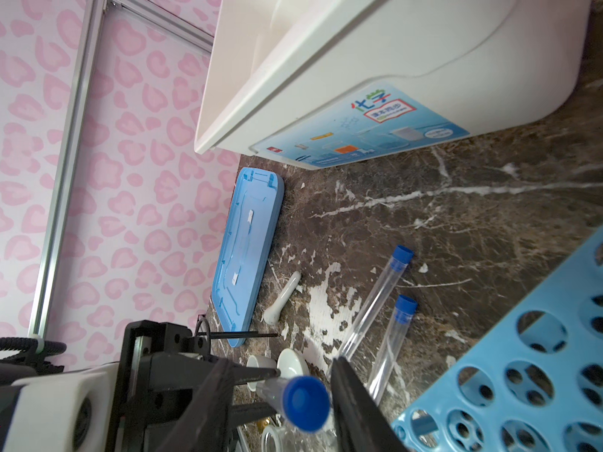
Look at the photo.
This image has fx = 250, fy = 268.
Figure out whether pixel x=521, y=242 or pixel x=75, y=268 is nearer the camera.
pixel x=521, y=242
Distance between pixel x=521, y=242 and pixel x=557, y=54 please
No need to be exact. Say it as you would aloud.
ninety-nine millimetres
Pixel x=75, y=268 and pixel x=295, y=37: distance? No need to be exact. Say it as you would aloud.
seven hundred eighty-three millimetres
Is pixel x=557, y=54 less than 60 millimetres away from where the picture was taken?
no
Need to know the nearer one: pixel x=295, y=37 or pixel x=576, y=193.
pixel x=295, y=37
Find the distance between pixel x=110, y=369 and the camera. No need to be exact. Say it as you would aloud.
one hundred fifty-two millimetres
